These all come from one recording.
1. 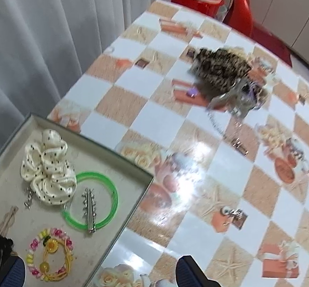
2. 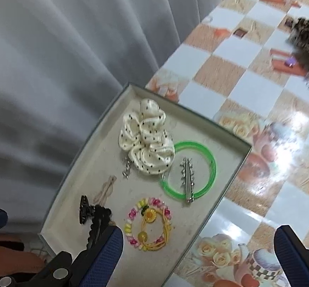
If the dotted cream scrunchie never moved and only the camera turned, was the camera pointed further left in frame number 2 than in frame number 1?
yes

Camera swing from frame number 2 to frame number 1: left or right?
right

